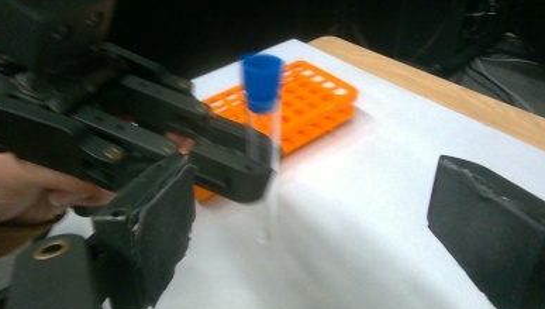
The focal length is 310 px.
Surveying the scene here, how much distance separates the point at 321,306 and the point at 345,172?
153 millimetres

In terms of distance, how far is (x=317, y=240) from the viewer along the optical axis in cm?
29.1

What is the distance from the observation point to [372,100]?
44.7 centimetres

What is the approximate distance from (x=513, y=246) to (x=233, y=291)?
242 mm

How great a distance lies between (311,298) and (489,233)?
213 millimetres

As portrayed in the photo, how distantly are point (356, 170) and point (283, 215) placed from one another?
0.339 ft

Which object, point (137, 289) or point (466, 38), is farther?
point (466, 38)

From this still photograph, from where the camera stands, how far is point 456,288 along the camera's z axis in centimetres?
24.4

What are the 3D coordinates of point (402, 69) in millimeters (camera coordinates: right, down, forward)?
(231, -150, 536)

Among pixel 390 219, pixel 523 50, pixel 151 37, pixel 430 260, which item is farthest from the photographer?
pixel 523 50

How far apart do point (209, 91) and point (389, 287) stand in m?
0.399

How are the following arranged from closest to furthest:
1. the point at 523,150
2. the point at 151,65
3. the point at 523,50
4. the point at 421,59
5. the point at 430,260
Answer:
the point at 151,65
the point at 430,260
the point at 523,150
the point at 421,59
the point at 523,50

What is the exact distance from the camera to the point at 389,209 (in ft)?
1.009

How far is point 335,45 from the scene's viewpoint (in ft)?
2.070

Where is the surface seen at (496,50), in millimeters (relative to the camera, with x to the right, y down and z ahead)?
(1300, -605, 1726)

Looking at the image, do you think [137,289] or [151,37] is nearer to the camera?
[137,289]

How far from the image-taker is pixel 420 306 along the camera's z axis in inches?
9.35

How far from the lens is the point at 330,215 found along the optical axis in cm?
31.0

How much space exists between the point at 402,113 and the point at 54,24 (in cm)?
39.3

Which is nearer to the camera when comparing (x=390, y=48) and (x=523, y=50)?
(x=390, y=48)

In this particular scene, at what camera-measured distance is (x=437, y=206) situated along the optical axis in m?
0.086

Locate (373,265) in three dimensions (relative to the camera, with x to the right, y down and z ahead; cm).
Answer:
(9.0, 9.8, 26.7)

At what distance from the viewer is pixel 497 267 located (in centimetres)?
6.5
